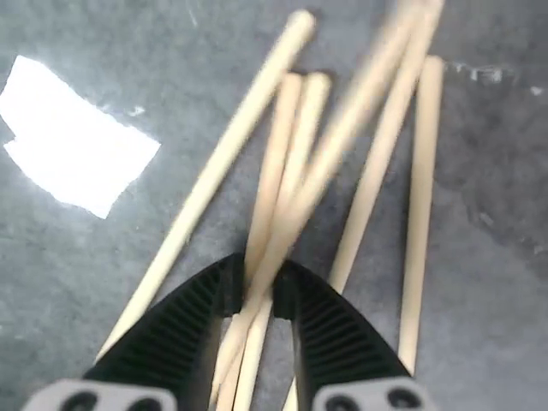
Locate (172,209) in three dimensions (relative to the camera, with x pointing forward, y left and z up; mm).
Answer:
(111, 32, -1)

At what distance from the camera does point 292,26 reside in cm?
9.2

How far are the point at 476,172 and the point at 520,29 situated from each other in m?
0.036

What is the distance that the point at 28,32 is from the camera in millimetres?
93

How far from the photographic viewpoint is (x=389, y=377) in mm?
82

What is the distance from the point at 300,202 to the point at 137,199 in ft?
0.152

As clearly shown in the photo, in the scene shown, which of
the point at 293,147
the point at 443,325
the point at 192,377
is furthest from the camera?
the point at 443,325

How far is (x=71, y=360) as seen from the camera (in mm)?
131

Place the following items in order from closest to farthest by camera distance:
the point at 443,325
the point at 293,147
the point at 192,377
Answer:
the point at 192,377 → the point at 293,147 → the point at 443,325

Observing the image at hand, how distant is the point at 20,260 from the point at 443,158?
12.7 centimetres

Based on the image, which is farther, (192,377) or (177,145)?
(177,145)

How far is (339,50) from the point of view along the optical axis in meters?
0.095

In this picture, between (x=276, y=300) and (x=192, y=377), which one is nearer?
(x=192, y=377)

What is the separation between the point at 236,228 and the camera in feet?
0.371

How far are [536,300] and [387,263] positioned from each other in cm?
5.0

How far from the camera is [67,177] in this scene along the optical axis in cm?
10.7

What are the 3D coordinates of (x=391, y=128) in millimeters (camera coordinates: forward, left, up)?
(101, -28, 20)

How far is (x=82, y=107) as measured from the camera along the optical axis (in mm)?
100

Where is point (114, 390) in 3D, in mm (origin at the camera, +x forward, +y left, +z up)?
(72, 31, -34)

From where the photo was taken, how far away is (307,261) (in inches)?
4.63

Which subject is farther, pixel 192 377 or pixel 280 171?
pixel 280 171

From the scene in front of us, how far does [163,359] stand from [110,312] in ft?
0.160
